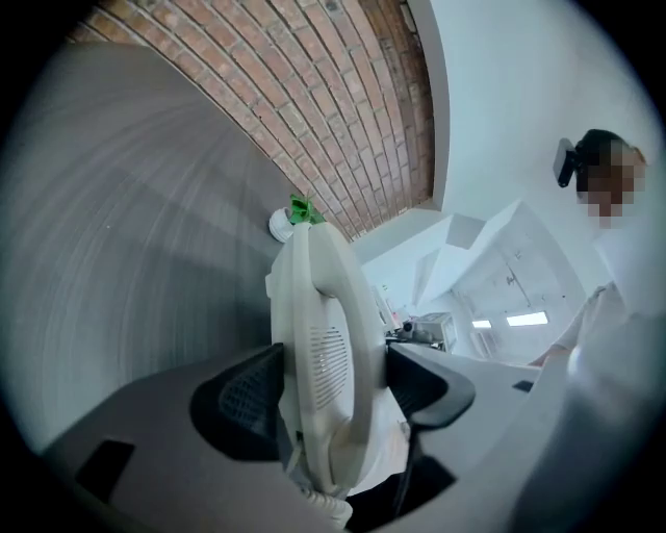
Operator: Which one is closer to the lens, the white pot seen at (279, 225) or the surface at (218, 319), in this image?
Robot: the surface at (218, 319)
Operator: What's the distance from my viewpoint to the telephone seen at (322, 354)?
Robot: 0.104 m
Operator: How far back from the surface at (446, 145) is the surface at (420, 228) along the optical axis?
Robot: 0.399 m
